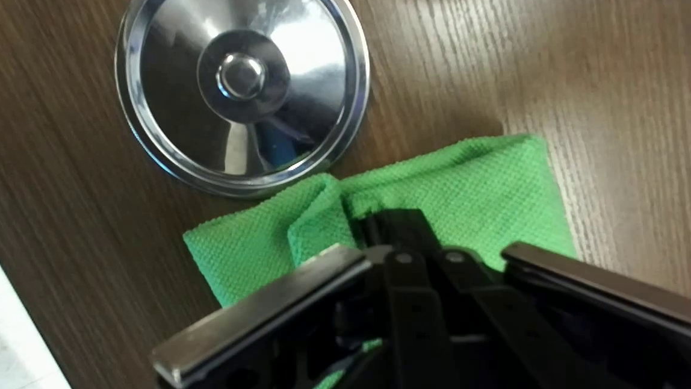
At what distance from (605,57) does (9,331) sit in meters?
1.203

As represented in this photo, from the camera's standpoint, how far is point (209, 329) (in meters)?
0.094

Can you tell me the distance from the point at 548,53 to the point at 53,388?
1209 mm

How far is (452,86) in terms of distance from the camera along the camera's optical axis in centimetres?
18.2

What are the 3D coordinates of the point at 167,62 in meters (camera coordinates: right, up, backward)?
(-0.071, 0.052, -0.173)

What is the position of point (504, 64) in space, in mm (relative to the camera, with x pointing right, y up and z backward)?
(65, 53, -181)

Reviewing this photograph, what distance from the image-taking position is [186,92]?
0.579ft

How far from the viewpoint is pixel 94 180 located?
186 millimetres

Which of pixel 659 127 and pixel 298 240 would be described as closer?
pixel 298 240

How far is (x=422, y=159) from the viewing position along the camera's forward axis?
0.184 m

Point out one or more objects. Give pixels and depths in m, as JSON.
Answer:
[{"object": "round shiny metal lid", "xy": [241, 77], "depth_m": 0.176}]

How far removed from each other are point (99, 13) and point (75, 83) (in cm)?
2.9

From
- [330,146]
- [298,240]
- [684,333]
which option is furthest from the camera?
[330,146]

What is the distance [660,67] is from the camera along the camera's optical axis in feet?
0.607

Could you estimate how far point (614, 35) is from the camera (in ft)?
0.594

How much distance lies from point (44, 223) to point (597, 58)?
243mm

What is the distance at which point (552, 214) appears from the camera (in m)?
0.169

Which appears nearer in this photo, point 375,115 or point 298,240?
point 298,240
